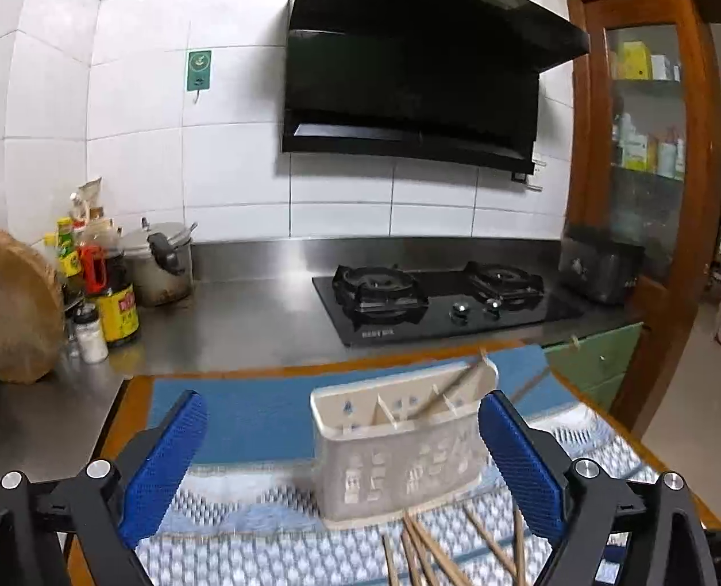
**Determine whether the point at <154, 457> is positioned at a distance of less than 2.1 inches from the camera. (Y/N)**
N

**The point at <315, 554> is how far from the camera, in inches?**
10.7 inches

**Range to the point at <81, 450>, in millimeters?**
351 millimeters

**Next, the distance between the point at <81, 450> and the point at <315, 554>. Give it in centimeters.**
36.4 centimeters

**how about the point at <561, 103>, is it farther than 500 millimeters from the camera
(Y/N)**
Y

